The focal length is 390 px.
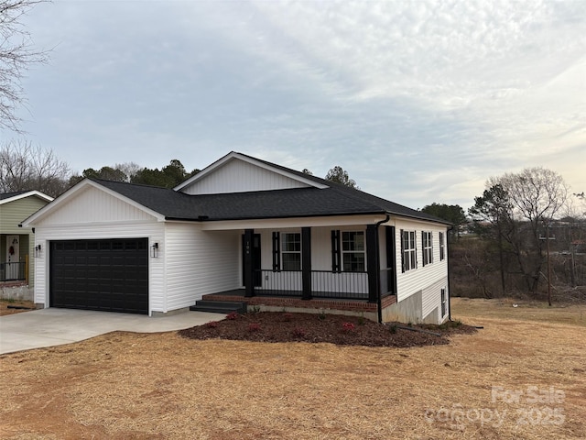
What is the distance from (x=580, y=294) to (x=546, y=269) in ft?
16.4

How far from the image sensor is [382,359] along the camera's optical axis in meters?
7.47

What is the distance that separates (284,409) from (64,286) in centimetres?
1168

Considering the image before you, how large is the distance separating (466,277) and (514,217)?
840cm

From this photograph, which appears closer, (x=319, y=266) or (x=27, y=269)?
(x=319, y=266)

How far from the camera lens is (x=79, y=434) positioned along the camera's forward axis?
441 centimetres

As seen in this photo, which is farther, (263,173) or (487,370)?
(263,173)

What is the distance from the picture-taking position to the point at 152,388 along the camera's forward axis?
586cm

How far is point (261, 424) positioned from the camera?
14.8ft

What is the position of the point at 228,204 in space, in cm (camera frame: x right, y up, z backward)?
(-234, 55, -1409)

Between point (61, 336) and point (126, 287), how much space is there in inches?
121

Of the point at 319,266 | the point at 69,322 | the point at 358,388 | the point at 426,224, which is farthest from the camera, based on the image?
the point at 426,224

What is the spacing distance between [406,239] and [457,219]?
39.4m

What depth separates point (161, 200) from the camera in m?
13.5

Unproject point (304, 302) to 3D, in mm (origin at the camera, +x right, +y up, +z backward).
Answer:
(333, -2384, -11289)

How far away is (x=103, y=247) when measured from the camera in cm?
1292

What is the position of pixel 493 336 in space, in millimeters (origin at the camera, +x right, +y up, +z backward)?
(6219, -3612, -12008)

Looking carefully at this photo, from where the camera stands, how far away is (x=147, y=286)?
12000 millimetres

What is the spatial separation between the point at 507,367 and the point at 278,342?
4603 mm

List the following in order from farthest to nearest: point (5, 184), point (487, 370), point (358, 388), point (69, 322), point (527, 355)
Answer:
1. point (5, 184)
2. point (69, 322)
3. point (527, 355)
4. point (487, 370)
5. point (358, 388)

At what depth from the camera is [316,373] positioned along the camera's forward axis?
6.52m

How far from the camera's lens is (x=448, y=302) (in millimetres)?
21812

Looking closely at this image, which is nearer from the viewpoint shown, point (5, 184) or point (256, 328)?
point (256, 328)
